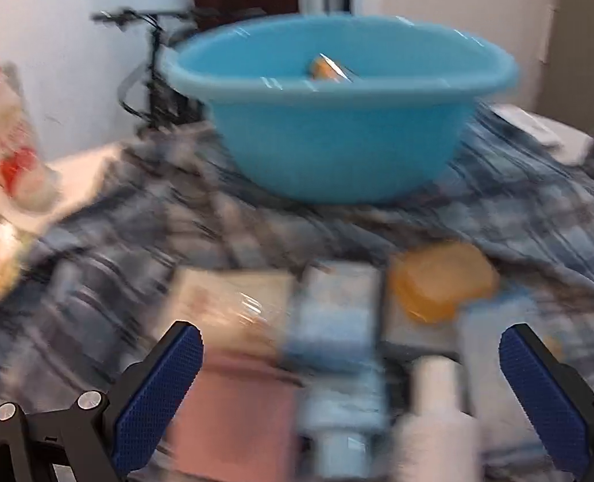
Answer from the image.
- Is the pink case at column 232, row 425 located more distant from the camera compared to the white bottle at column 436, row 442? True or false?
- true
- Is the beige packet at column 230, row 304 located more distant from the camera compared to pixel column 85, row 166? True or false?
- false
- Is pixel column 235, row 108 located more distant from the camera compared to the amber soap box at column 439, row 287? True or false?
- true
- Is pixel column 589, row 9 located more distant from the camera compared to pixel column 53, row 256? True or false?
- true
